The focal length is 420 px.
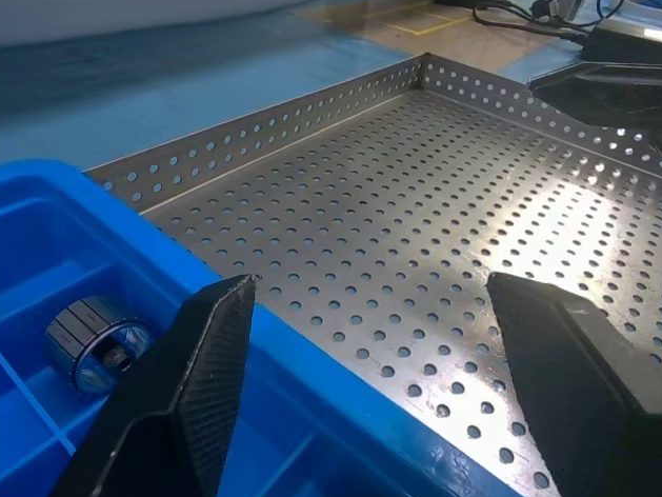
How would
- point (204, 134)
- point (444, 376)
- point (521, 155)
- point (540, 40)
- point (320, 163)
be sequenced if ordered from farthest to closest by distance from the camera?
point (540, 40) → point (521, 155) → point (320, 163) → point (204, 134) → point (444, 376)

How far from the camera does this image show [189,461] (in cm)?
6.4

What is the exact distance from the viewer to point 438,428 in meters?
0.181

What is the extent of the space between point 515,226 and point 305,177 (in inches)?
6.38

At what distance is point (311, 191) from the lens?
312 mm

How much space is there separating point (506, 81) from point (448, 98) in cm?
6.6

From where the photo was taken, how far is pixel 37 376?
0.168m

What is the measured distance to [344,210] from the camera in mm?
297

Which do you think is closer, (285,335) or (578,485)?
(578,485)

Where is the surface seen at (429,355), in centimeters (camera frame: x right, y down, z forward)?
(5.0, 5.4, 20.9)

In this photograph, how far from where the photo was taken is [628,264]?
28.5cm

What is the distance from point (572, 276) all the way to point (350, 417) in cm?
21.7

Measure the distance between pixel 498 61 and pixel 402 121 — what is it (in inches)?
11.45

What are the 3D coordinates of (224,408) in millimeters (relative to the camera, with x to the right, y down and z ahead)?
(-20, 31, 80)

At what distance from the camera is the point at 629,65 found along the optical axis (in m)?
0.193

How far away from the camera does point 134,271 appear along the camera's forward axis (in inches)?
6.52

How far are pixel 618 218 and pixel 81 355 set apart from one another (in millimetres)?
373

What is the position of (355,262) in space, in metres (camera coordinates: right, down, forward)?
(0.015, 0.009, 0.256)

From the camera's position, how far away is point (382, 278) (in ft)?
0.813

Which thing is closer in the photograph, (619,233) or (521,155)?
(619,233)

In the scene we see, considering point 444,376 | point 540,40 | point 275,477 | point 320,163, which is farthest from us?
point 540,40

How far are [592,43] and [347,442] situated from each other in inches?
31.40

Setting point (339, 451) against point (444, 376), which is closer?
point (339, 451)
